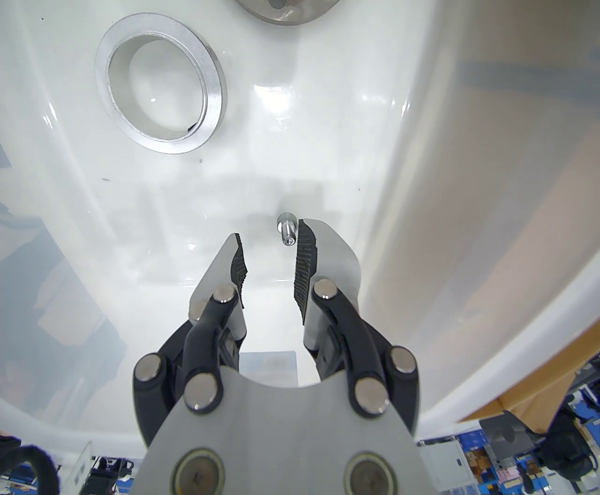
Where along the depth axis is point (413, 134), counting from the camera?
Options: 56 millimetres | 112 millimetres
112 millimetres
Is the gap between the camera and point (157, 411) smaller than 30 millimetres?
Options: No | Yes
No
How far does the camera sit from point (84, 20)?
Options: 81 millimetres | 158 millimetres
81 millimetres
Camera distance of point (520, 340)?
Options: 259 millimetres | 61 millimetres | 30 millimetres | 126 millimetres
61 millimetres
